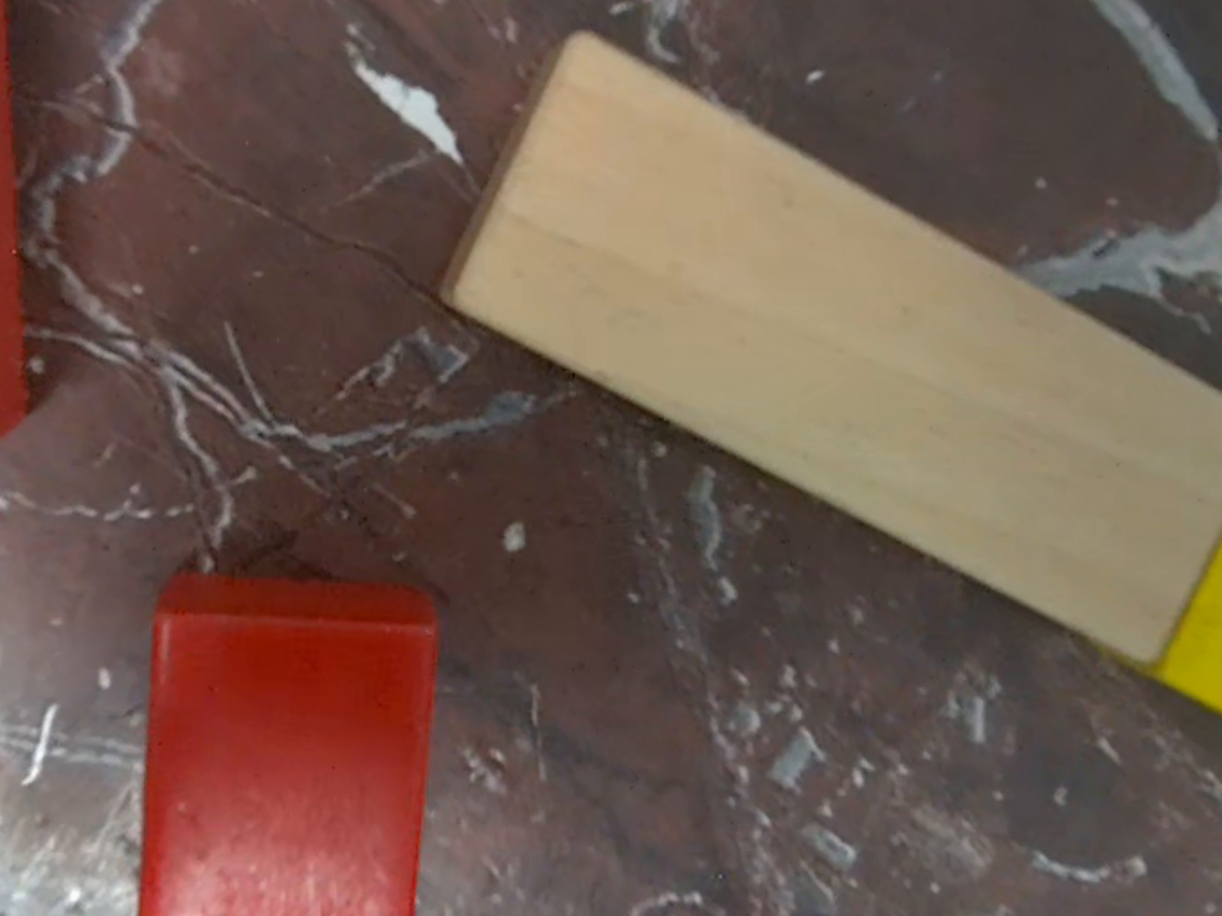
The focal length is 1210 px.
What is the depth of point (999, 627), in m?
0.152
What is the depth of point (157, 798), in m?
0.127
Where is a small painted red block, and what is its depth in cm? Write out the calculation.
Pixel: (294, 672)
Endpoints: (143, 878), (414, 897)
Size in pixels = √((414 − 143)² + (897 − 878)²) = 272 px
Physical size ≈ 2.9 cm
Depth = focal length × physical size / size in pixels = 1210 × 2.9 / 272 = 12.9 cm
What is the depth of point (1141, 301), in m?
0.149
